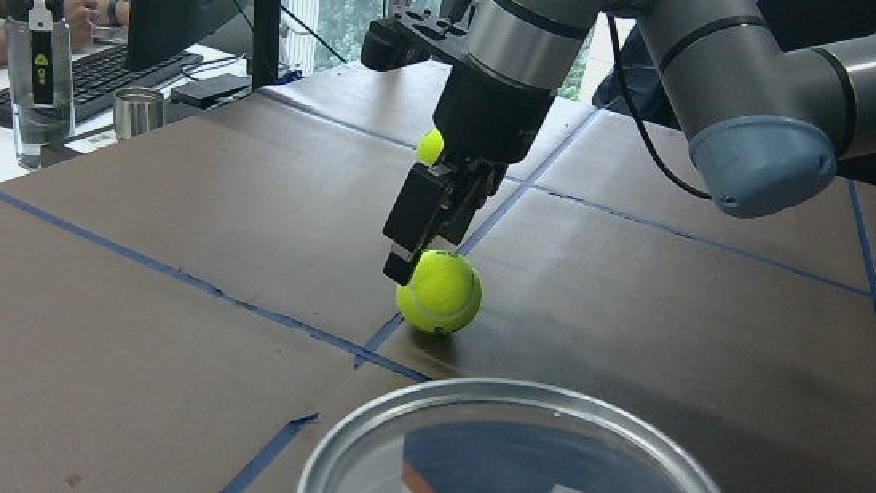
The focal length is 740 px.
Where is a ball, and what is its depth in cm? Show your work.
Position in the image: (442, 299)
Edge pixels: (416, 328), (467, 260)
Size in pixels = sqrt((467 - 416)^2 + (328 - 260)^2) = 85 px
Real size: about 6.5 cm
Distance from the camera = focal length * real size / size in pixels = 740 * 6.5 / 85 = 56.6 cm
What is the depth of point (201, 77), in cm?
131.4
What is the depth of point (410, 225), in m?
0.482
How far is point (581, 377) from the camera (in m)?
0.577
